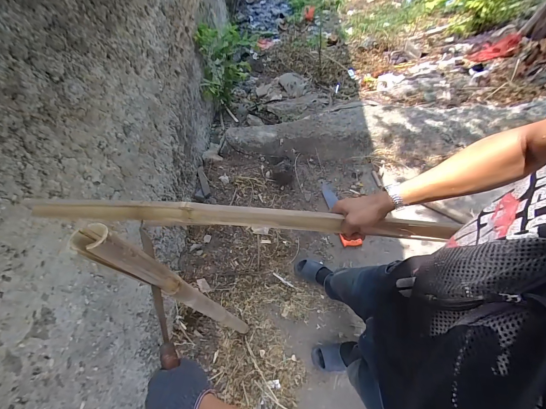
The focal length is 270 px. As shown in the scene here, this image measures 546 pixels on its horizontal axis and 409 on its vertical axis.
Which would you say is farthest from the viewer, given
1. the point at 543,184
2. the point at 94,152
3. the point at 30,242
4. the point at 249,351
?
the point at 249,351

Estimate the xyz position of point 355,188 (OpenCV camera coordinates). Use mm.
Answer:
(540, -107, 1744)

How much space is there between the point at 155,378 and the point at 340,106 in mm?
2139

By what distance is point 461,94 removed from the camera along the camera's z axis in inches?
82.58

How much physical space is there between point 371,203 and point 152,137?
1111 millimetres

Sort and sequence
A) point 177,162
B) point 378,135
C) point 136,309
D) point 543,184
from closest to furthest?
point 543,184 < point 136,309 < point 177,162 < point 378,135

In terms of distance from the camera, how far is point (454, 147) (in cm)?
182.3

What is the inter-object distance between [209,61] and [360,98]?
1.33 m

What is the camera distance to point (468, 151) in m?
0.47

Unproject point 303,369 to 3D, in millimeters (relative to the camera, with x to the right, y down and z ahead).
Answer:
(149, 801, 1304)

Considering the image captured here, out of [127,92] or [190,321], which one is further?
[190,321]

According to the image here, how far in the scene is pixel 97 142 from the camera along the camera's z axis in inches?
35.70

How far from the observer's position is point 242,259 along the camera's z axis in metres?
1.52

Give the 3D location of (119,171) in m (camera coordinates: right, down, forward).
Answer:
(-0.583, -0.127, 1.005)

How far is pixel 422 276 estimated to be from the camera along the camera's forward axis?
29.5cm

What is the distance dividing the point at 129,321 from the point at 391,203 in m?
1.01

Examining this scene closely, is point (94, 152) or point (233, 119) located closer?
point (94, 152)

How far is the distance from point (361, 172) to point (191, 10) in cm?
193.1

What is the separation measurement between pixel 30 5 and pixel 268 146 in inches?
52.06

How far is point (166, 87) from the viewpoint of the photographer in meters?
1.51

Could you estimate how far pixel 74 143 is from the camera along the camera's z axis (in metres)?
0.80

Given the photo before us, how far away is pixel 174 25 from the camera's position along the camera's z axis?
69.16 inches
